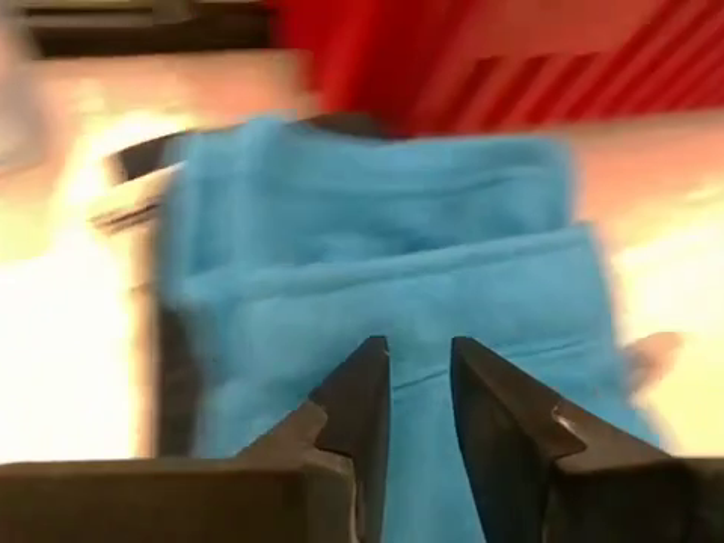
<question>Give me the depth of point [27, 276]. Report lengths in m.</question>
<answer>0.188m.</answer>
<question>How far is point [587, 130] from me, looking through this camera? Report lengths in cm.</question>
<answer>35.4cm.</answer>
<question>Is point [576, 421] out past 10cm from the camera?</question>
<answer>No.</answer>
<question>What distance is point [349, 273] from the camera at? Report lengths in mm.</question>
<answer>131mm.</answer>
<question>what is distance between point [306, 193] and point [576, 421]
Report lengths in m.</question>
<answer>0.096m.</answer>
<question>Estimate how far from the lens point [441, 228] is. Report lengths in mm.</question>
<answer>153mm.</answer>
